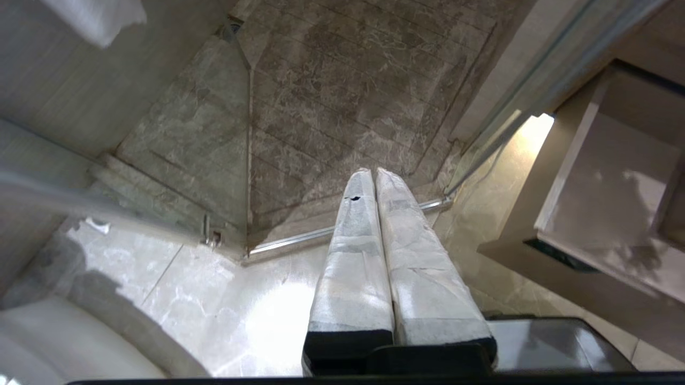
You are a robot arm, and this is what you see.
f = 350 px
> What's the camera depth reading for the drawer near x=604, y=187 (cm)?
71.1
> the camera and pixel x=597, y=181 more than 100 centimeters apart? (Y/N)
N
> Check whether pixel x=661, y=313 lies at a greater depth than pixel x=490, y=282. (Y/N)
N
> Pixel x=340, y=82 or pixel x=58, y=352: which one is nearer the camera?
pixel x=58, y=352
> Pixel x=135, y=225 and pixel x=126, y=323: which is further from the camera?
pixel x=126, y=323
